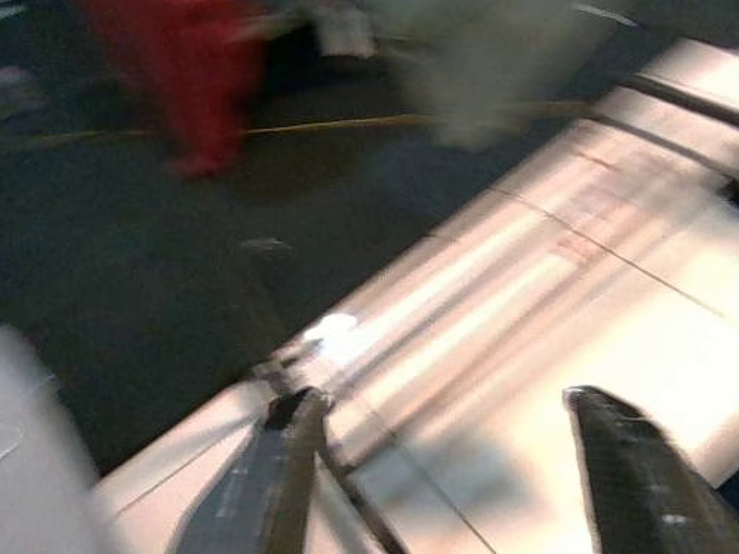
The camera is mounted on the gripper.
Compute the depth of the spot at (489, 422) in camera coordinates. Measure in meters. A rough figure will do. About 0.94 meters from the camera.
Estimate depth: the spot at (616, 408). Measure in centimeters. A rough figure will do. It's roughly 10 centimeters from the lens.
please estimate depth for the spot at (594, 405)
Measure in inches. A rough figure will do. 4 inches.
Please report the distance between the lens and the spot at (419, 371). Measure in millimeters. It's roughly 1028 millimeters from the lens.
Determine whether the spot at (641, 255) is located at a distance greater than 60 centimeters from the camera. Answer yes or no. Yes.
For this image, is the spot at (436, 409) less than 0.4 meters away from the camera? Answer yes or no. No.
